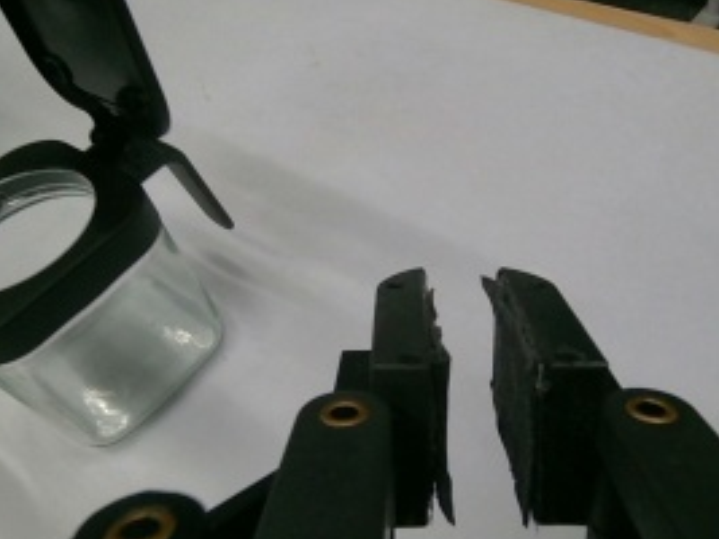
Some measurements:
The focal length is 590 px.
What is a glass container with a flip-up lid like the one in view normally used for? It is normally used for storing food or other small goods.
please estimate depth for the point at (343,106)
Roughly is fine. 0.35 m.
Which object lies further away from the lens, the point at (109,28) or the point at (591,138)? The point at (591,138).
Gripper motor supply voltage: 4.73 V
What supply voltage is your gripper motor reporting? 4.73 V
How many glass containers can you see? There is one glass container.
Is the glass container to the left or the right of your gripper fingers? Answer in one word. Left
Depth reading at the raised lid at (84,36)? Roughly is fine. 0.19 m.
